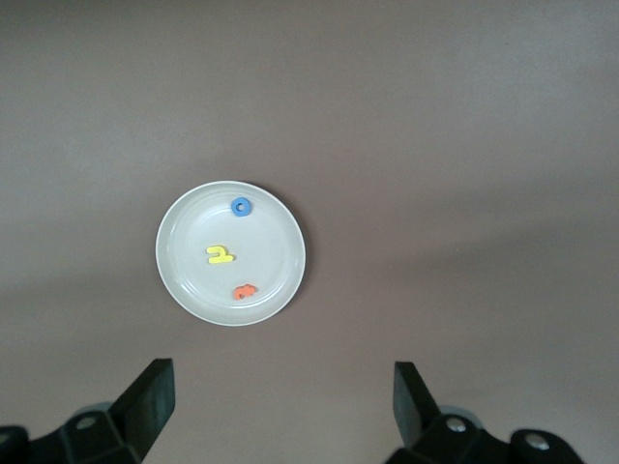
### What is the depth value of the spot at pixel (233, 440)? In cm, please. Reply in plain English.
The spot at pixel (233, 440) is at a depth of 58.4 cm.

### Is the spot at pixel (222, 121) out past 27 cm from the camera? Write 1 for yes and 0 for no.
1

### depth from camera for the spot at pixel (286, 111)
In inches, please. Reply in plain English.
The spot at pixel (286, 111) is at a depth of 18.9 in.

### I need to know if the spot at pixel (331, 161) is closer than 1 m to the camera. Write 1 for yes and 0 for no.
1

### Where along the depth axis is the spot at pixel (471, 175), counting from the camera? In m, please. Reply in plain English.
The range from the camera to the spot at pixel (471, 175) is 0.492 m.

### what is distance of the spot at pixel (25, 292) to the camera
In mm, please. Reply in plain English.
From the viewpoint of this photo, the spot at pixel (25, 292) is 539 mm away.

